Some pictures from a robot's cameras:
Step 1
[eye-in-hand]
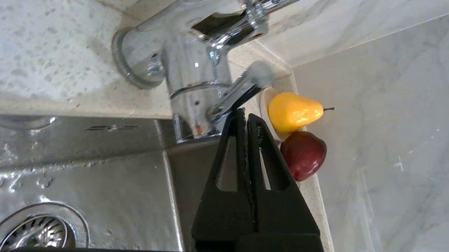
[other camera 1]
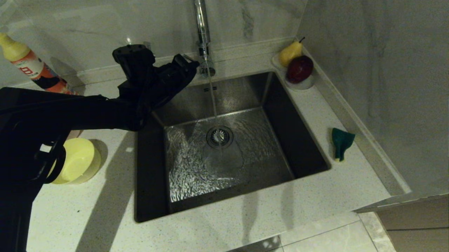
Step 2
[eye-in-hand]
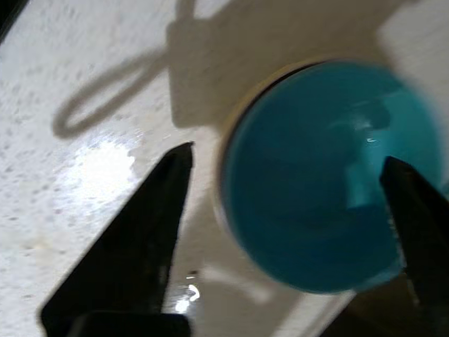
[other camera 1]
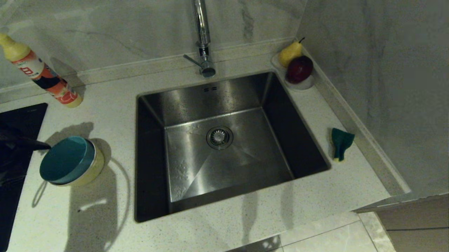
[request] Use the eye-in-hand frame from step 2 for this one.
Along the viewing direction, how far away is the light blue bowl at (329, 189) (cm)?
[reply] The light blue bowl at (329, 189) sits about 19.0 centimeters away.
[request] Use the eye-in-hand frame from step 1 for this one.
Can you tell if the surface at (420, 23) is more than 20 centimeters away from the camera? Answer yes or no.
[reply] Yes
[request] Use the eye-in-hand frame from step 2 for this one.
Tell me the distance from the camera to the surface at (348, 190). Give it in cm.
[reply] Maybe 18.8 centimeters.
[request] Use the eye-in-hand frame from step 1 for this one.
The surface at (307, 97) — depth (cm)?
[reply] 51.0 centimeters or so.
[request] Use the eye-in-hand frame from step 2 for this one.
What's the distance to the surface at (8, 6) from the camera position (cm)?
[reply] It's about 17.4 centimeters away.
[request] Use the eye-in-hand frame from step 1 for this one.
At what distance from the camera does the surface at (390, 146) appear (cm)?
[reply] It's about 43.7 centimeters away.
